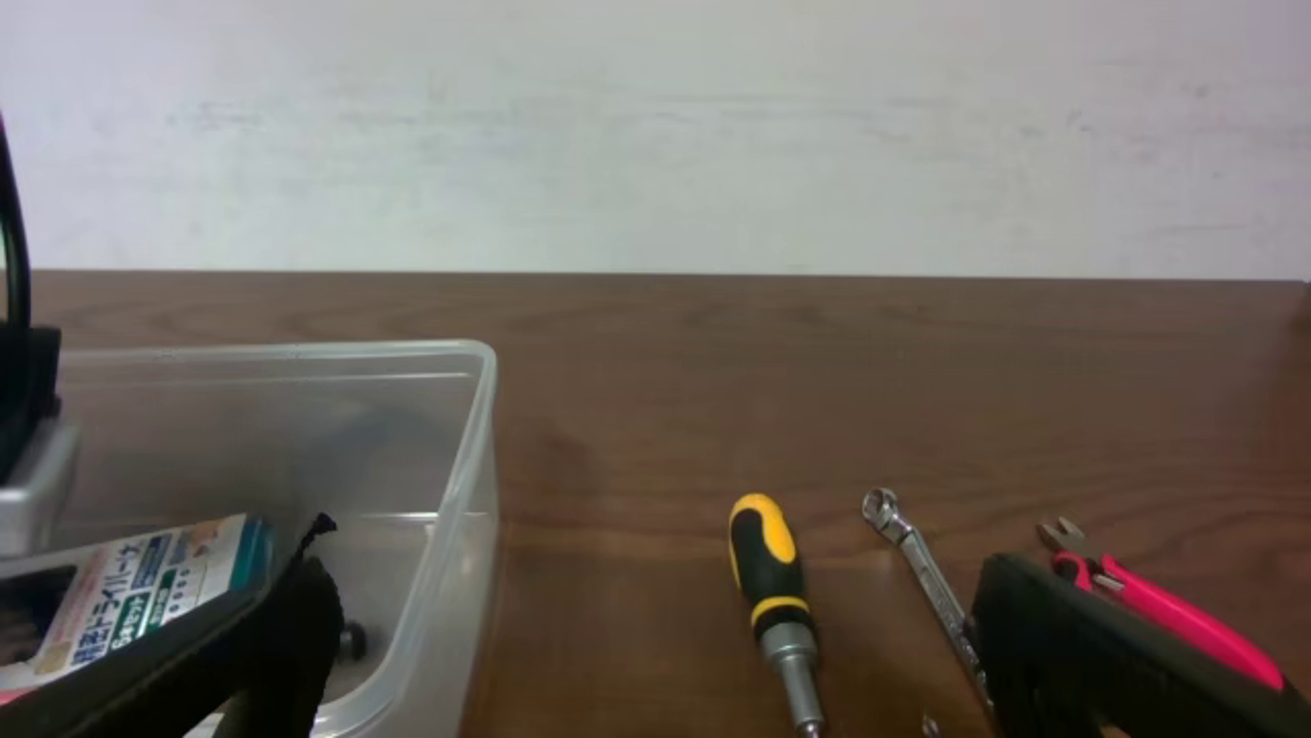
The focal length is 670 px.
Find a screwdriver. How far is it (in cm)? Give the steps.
Pixel: (763, 546)
Opposite edges: (752, 623), (807, 608)
Size in pixels = sqrt((807 - 752)**2 + (623 - 608)**2) = 57 px
Real size ~ 2.3 cm
Depth = focal length * real size / size in pixels = 670 * 2.3 / 57 = 27.0 cm
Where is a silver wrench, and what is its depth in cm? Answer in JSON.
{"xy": [881, 511], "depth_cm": 33.9}
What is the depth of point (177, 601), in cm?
26.8
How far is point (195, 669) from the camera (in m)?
0.067
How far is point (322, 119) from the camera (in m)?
0.564
